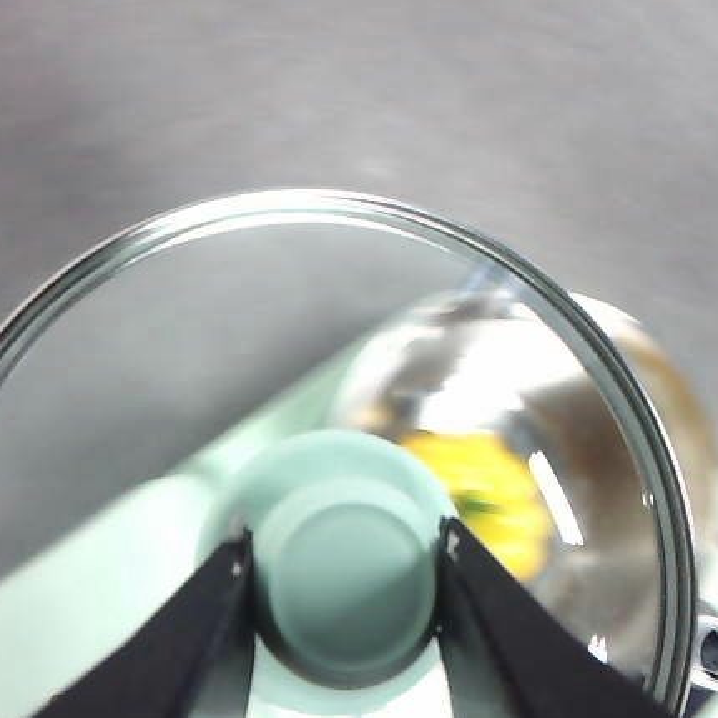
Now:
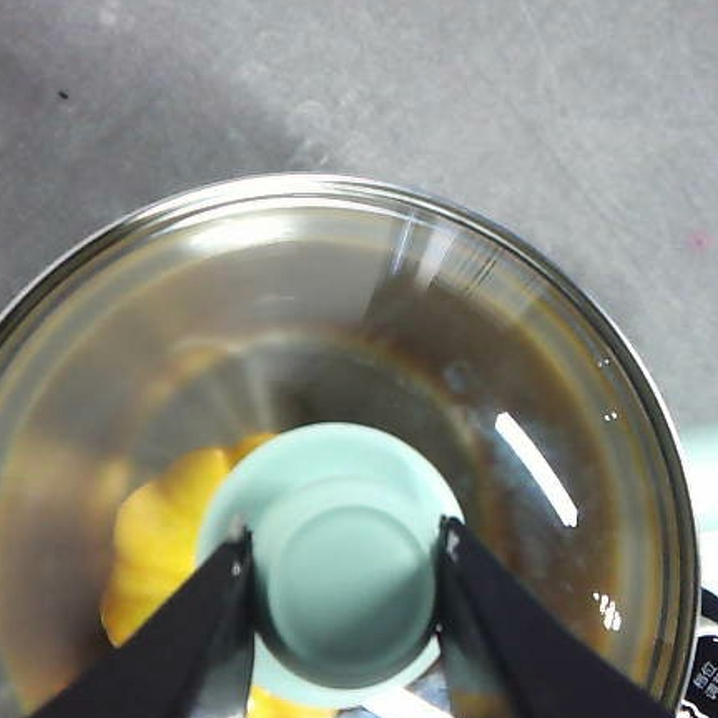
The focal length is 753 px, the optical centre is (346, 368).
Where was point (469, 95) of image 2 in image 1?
[597, 269]
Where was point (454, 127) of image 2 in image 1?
[584, 287]
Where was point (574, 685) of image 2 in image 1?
on the gripper
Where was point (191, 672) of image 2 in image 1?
on the gripper
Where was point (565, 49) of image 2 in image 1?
[663, 254]
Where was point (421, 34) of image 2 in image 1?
[571, 224]
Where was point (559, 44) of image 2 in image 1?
[659, 250]
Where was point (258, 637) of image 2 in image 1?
moved
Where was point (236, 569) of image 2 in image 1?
on the gripper
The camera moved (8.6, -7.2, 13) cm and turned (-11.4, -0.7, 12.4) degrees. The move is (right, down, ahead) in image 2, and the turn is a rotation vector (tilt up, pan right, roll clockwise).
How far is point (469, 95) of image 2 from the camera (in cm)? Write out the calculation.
Match in image 1: (597, 269)
Lens distortion: small
With the camera's turn undone = (597, 269) rotated by (11.4, 0.7, -12.4) degrees = (576, 54)
Parallax in x = 576 - 469 = 107 px
Pixels from centre = 576 - 346 = 230 px
Depth = (focal length * move right - pixels from centre * move ahead) / parallax = (753 * 8.6 - 230 * 13) / 107 = (6475.8 - 2990) / 107 = 3485.8 / 107 = 32.6 cm
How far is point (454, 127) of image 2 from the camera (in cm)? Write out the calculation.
Match in image 1: (584, 287)
Lens distortion: small
With the camera's turn undone = (584, 287) rotated by (11.4, 0.7, -12.4) degrees = (565, 76)
Parallax in x = 565 - 454 = 111 px
Pixels from centre = 565 - 346 = 219 px
Depth = (focal length * move right - pixels from centre * move ahead) / parallax = (753 * 8.6 - 219 * 13) / 111 = (6475.8 - 2847) / 111 = 3628.8 / 111 = 32.7 cm
